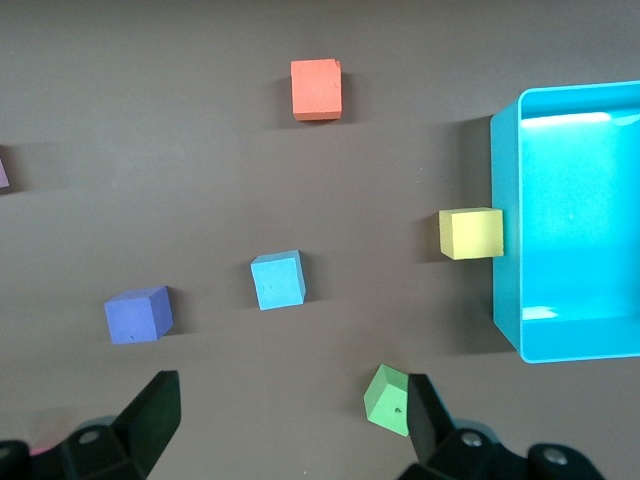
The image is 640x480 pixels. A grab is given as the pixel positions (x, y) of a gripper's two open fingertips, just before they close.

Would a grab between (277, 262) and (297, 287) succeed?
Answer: No

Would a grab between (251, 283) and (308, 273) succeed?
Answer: Yes

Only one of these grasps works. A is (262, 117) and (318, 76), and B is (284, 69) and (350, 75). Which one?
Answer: B

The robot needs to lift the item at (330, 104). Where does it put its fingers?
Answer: [[286, 93], [348, 92]]

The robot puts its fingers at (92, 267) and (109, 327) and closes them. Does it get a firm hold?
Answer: No

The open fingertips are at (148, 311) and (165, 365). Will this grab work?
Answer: No

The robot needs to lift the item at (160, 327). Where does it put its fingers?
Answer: [[145, 282], [155, 342]]

